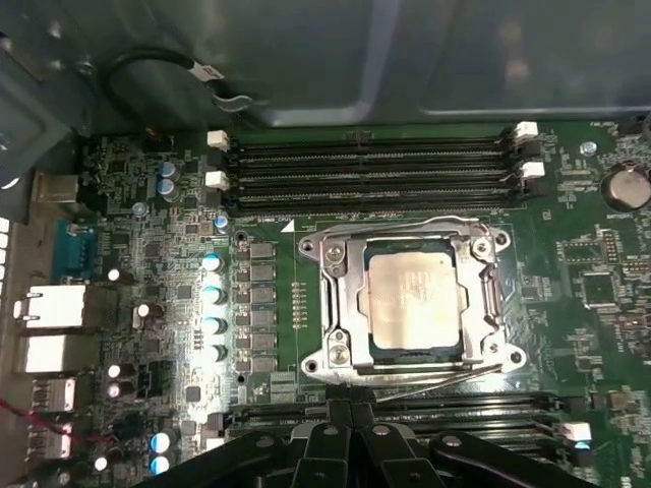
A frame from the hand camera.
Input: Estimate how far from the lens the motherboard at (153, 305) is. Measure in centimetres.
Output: I'd estimate 18.4 cm.
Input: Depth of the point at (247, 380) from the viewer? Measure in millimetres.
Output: Somewhere near 184 mm.
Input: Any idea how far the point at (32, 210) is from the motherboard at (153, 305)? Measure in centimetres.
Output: Looks like 6.4 cm.
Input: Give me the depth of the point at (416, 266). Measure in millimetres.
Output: I'd say 188 mm.
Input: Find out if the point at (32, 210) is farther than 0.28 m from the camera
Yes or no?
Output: no
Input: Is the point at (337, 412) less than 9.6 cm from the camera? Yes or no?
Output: no
